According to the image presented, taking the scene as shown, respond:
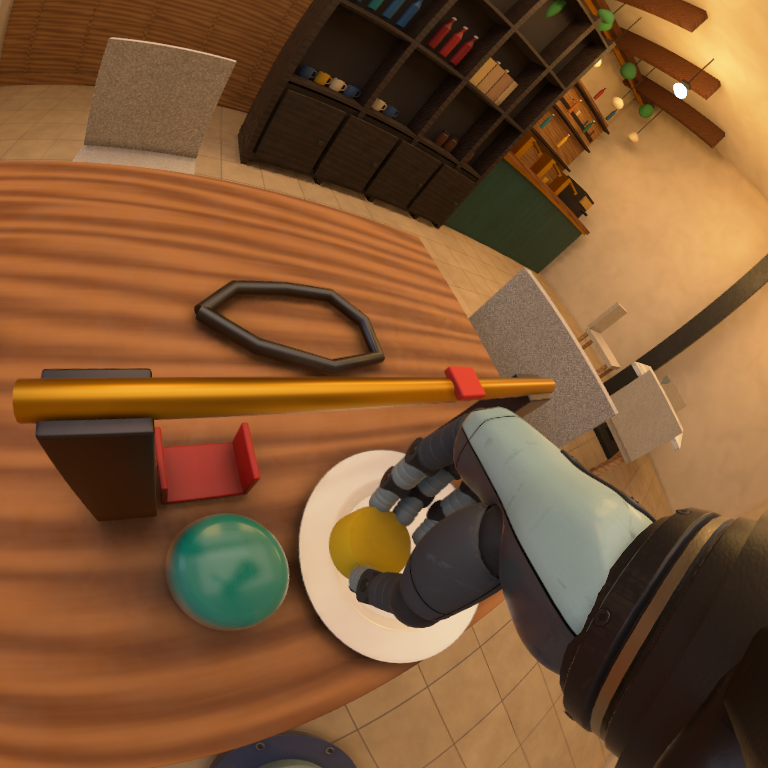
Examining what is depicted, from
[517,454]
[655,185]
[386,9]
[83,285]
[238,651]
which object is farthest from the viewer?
[655,185]

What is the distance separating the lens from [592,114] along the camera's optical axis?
3646 mm

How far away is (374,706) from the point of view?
32.02 inches

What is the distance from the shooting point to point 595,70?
3061 millimetres

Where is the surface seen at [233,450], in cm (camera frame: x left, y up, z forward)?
(15.4, -6.8, 33.1)

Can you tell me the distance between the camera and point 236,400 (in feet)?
0.521

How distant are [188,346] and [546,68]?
346.1 centimetres

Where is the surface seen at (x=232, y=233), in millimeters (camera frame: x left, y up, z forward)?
(254, 252, 513)

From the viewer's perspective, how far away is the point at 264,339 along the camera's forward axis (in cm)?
41.5

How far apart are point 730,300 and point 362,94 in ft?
15.207

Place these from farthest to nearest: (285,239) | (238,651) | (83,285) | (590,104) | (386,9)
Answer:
1. (590,104)
2. (386,9)
3. (285,239)
4. (83,285)
5. (238,651)

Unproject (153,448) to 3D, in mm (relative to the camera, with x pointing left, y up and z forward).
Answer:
(113, -32, 145)

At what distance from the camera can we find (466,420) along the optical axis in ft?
0.449

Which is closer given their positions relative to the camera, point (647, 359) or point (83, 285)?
point (83, 285)

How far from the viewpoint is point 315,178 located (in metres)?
2.500

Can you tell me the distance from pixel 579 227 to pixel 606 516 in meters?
5.694

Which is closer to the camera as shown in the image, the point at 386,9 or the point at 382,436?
the point at 382,436

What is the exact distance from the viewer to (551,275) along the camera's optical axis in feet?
17.527

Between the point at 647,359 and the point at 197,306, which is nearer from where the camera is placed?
the point at 197,306

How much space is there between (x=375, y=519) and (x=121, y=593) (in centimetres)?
24.1

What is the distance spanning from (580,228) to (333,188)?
388.9 cm

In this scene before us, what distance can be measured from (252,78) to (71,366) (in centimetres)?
390.8

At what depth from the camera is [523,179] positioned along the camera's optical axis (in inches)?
130.55
